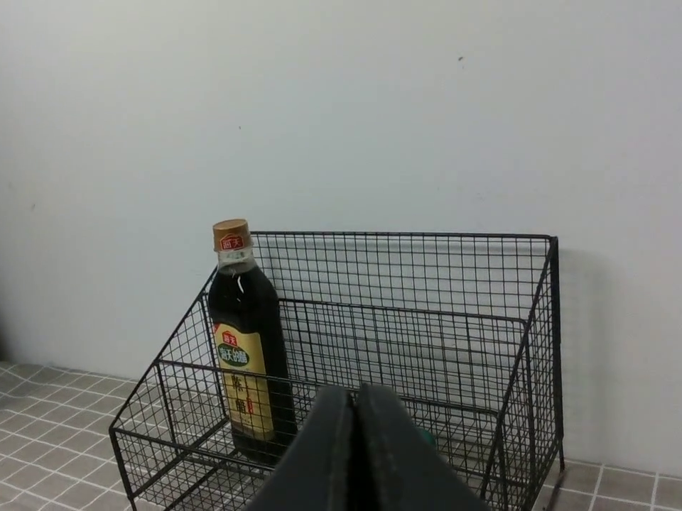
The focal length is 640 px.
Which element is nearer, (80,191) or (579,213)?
(579,213)

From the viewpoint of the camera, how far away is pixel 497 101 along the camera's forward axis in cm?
51.7

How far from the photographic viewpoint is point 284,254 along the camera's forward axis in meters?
0.67

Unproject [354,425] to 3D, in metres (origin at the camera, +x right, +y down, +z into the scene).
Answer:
(0.002, 0.026, 0.099)

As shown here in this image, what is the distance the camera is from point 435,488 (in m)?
0.08

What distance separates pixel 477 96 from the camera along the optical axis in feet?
1.71

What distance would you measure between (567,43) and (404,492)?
18.45 inches

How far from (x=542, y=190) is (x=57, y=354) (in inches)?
28.54

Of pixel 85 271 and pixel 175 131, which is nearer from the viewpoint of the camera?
pixel 175 131

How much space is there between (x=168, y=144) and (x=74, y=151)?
149 millimetres

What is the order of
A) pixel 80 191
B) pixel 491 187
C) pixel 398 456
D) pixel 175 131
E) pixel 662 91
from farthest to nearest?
1. pixel 80 191
2. pixel 175 131
3. pixel 491 187
4. pixel 662 91
5. pixel 398 456

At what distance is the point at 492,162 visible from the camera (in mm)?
538

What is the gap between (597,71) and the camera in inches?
18.83

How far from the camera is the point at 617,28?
0.46 meters

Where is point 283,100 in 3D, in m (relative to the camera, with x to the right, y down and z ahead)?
(-0.054, -0.145, 0.603)

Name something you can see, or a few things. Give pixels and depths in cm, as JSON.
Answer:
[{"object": "rack", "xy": [434, 333], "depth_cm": 61.1}]

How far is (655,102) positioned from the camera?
0.47 metres

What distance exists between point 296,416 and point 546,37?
1.320 feet
